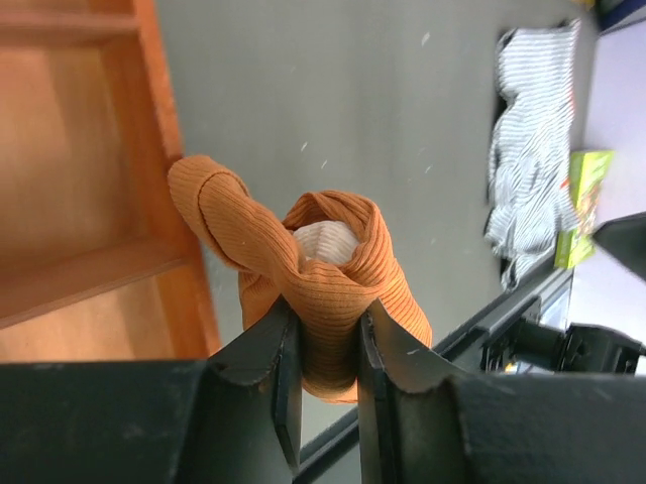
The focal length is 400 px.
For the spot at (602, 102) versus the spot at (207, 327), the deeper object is the spot at (602, 102).
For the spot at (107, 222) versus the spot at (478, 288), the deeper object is the spot at (478, 288).
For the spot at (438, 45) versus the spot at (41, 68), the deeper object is the spot at (438, 45).
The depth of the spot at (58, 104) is 0.15 m.
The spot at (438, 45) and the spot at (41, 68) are 0.29 m apart.
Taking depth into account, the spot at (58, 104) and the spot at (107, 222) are 0.05 m apart.
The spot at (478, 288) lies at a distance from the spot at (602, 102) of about 0.48 m.
